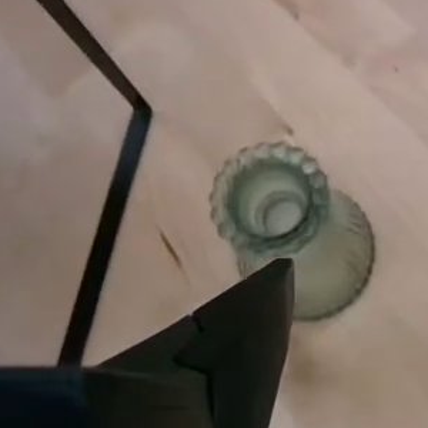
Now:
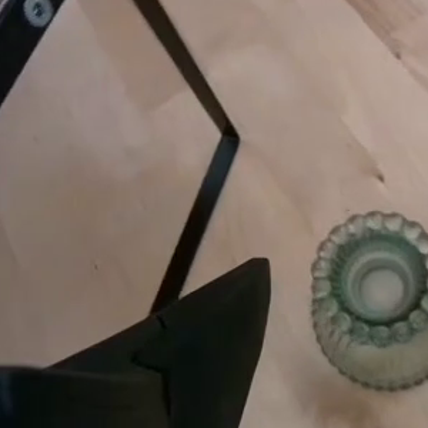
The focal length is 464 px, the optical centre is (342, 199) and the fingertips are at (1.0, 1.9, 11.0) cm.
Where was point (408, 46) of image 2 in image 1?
[304, 6]
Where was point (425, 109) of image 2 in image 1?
[325, 63]
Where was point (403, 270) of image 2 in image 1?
[299, 197]
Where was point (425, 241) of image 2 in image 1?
[307, 161]
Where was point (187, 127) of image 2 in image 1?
[98, 105]
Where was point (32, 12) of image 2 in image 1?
out of view
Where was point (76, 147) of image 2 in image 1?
out of view
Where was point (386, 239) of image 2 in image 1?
[276, 166]
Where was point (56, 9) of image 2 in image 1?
out of view
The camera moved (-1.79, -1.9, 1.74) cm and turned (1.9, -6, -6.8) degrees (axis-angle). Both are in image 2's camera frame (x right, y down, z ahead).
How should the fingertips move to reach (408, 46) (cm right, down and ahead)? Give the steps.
Match in image 1: (304, 6)
Lens distortion: small
With the camera's turn undone = (304, 6) rotated by (-1.9, 6, 6.8) degrees = (375, 24)
Parallax in x = 375 - 408 = -33 px
Pixels from centre = 375 - 342 = 33 px
Depth = (focal length · move right - pixels from centre · move ahead) / parallax = (464 · (-1.79) - 33 · 1.74) / (-33) = (-830.56 - 57.42) / (-33) = -887.98 / (-33) = 26.9 cm
Right of the camera = (x - centre x) · depth / focal length = (408 - 342) · 26.9 / 464 = 3.8 cm
Down from the camera = (y - centre y) · depth / focal length = (46 - 199) · 26.9 / 464 = -8.9 cm
Offset = (right, down, depth) - fingertips = (3.8, -8.9, 26.9) - (1.0, 1.9, 11.0) = (2.8, -10.8, 15.9) cm
Between the fingers? no
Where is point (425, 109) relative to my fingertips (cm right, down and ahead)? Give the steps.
Match in image 1: (325, 63)
Lens distortion: small
With the camera's turn undone = (325, 63) rotated by (-1.9, 6, 6.8) degrees = (389, 81)
Parallax in x = 389 - 425 = -36 px
Pixels from centre = 389 - 342 = 47 px
Depth = (focal length · move right - pixels from centre · move ahead) / parallax = (464 · (-1.79) - 47 · 1.74) / (-36) = (-830.56 - 81.78) / (-36) = -912.34 / (-36) = 25.3 cm
Right of the camera = (x - centre x) · depth / focal length = (425 - 342) · 25.3 / 464 = 4.5 cm
Down from the camera = (y - centre y) · depth / focal length = (109 - 199) · 25.3 / 464 = -4.9 cm
Offset = (right, down, depth) - fingertips = (4.5, -4.9, 25.3) - (1.0, 1.9, 11.0) = (3.5, -6.8, 14.3) cm
Between the fingers? no
